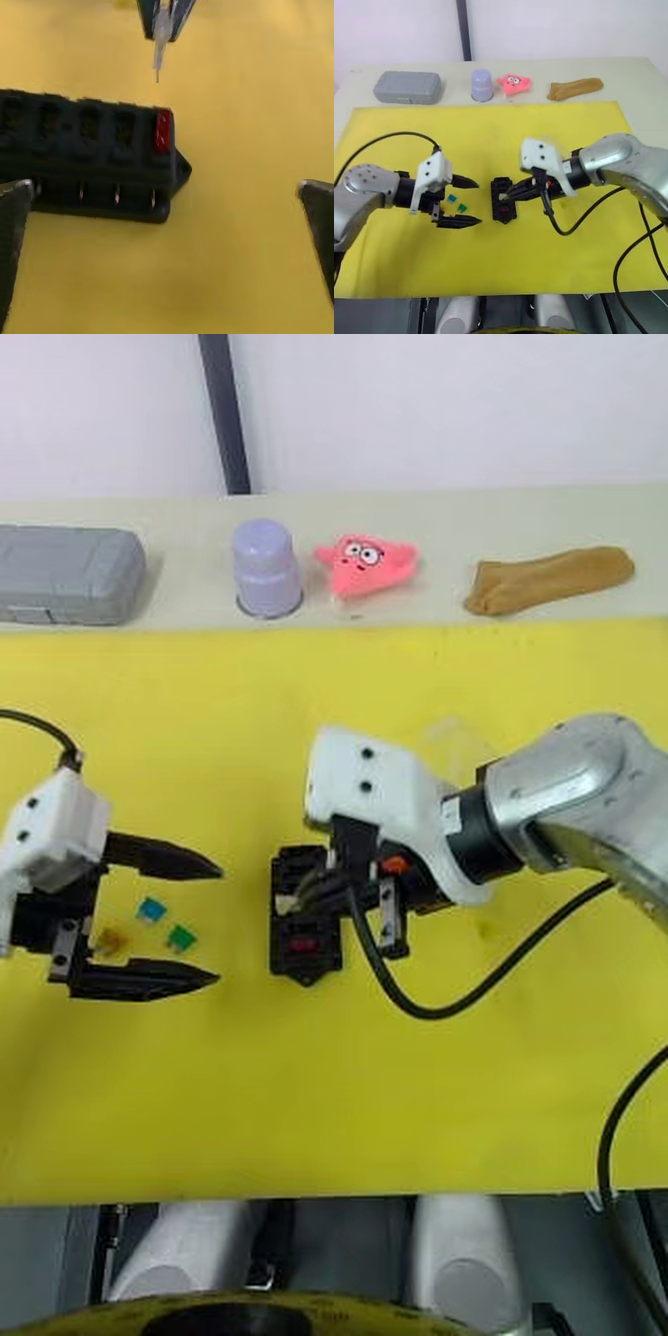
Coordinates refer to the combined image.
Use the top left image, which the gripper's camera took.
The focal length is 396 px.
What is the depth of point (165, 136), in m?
0.155
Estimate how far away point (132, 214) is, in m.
0.159
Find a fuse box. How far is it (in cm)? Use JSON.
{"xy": [67, 156], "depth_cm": 15.0}
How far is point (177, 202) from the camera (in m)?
0.173
